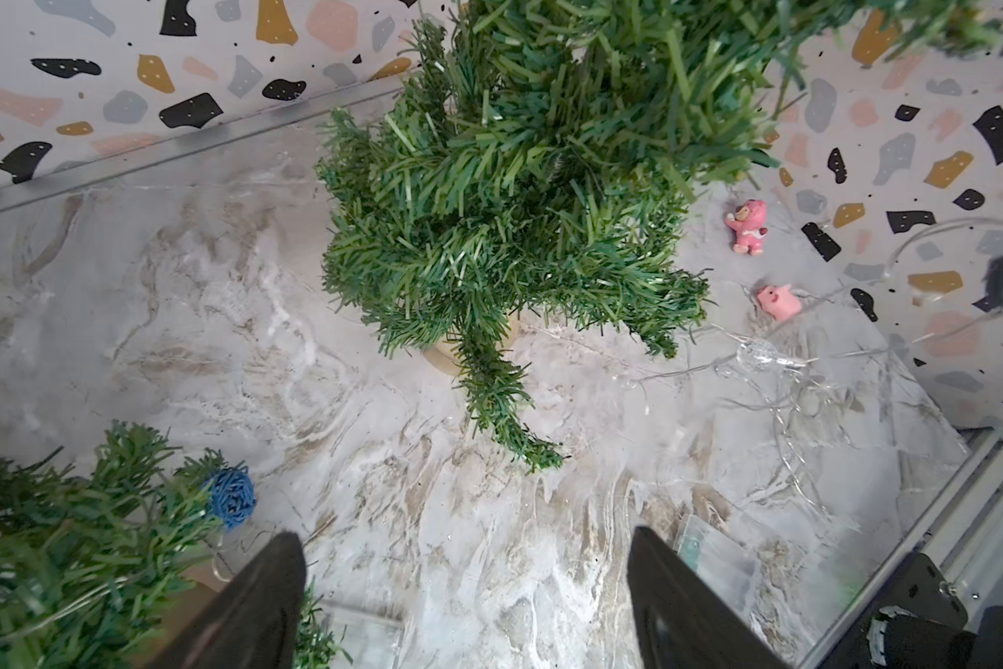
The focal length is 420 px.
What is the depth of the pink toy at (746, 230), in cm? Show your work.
True span ≈ 5.9 cm
Opposite edges: (744, 202), (748, 252)
Span in the image = √((748 - 744)² + (252 - 202)²) = 50 px
Depth = focal length × true span / span in the image = 420 × 5.9 / 50 = 49.6 cm
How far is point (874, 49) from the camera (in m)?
0.475
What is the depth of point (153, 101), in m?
0.407
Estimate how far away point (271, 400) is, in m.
0.376
